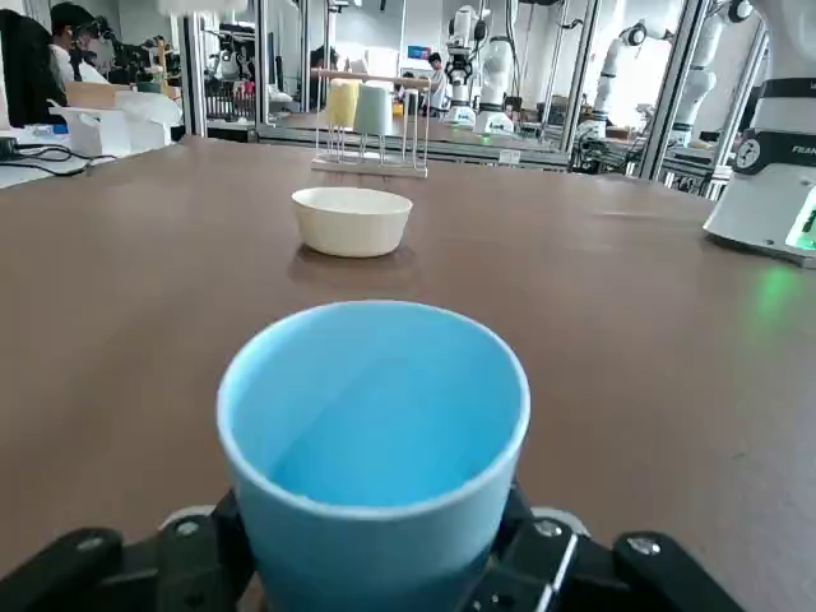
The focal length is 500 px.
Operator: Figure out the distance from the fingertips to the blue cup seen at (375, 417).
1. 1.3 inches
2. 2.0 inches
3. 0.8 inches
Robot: 3
